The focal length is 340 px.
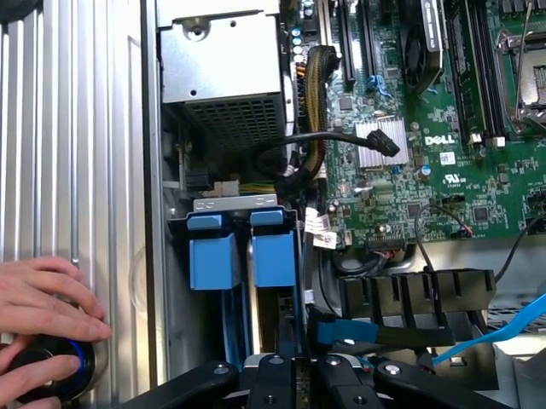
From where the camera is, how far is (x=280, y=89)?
0.18 meters

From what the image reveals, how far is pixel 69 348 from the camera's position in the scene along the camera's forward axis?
300mm

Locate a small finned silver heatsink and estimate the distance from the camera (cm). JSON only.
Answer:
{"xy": [367, 157], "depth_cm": 30.9}

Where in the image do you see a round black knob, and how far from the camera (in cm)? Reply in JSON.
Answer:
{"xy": [66, 348], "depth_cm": 29.8}

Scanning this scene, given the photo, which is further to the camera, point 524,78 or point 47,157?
point 47,157

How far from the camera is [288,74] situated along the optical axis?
12.57 inches

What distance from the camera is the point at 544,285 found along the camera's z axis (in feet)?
0.88

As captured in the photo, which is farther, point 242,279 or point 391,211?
point 391,211

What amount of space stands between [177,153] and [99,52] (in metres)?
0.27

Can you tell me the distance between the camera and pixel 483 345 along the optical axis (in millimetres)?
216

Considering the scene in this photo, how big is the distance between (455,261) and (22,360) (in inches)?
15.63

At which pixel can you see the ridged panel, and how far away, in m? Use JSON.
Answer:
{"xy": [78, 170], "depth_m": 0.363}

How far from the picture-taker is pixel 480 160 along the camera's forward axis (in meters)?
0.31

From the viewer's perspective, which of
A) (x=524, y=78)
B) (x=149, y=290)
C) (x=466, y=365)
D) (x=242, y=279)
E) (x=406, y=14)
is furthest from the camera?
(x=524, y=78)

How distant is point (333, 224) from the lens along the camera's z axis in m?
0.31

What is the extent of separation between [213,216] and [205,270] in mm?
28

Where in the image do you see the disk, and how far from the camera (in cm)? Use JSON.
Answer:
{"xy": [275, 260], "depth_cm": 17.4}

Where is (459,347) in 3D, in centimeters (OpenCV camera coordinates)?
(10.3, 7.7, 18.4)

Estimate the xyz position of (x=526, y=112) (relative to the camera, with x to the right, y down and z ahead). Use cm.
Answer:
(23.5, -8.9, 30.6)

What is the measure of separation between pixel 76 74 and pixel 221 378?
0.40 meters

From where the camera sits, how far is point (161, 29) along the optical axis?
0.599 feet

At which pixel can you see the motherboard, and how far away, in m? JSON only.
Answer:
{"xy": [426, 128], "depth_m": 0.316}

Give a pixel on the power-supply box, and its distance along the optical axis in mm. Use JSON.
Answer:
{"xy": [223, 77], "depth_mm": 178}
